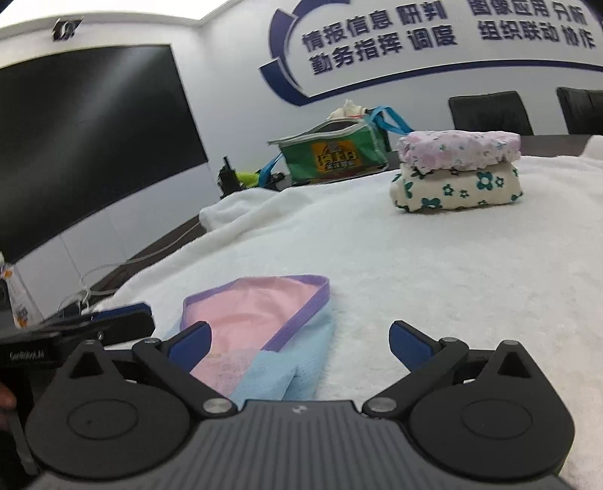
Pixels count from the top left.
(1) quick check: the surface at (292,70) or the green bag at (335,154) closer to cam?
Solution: green bag at (335,154)
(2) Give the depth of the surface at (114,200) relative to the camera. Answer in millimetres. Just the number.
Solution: 1718
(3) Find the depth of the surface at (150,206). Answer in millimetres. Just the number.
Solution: 2007
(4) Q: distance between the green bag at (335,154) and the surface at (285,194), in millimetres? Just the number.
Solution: 225
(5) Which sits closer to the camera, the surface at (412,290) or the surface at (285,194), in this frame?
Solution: surface at (412,290)
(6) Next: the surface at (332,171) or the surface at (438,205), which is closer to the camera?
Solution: surface at (438,205)
